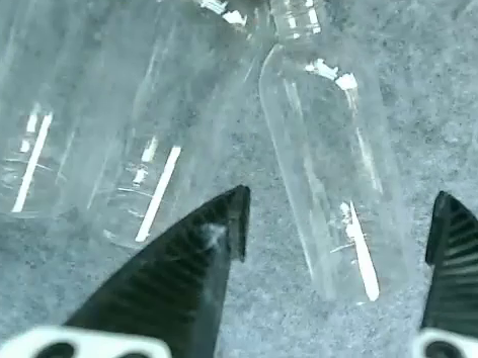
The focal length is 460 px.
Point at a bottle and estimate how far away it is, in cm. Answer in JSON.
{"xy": [325, 114], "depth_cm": 18.6}
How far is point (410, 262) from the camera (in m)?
0.205
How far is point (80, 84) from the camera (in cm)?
17.5
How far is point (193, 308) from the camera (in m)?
0.085
